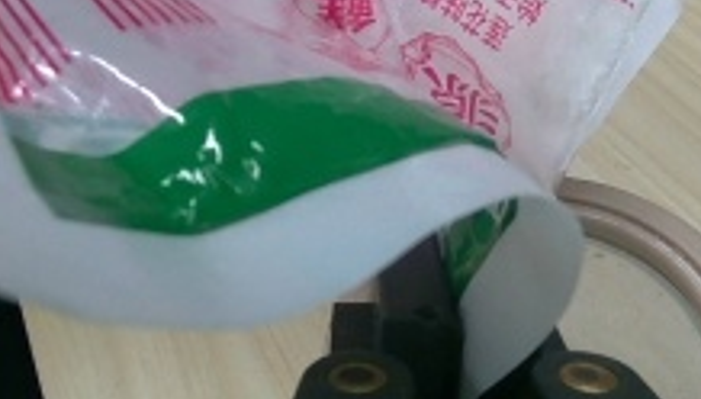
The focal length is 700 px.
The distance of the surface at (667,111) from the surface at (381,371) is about 23 cm.
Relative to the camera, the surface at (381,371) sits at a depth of 7 cm.
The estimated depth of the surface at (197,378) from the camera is 24 cm.
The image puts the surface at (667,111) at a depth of 26 cm.
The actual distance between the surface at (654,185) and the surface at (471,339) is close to 19 cm.
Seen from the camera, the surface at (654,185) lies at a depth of 25 cm.
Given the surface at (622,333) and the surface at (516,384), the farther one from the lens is the surface at (622,333).
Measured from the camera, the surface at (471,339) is 8 cm away.
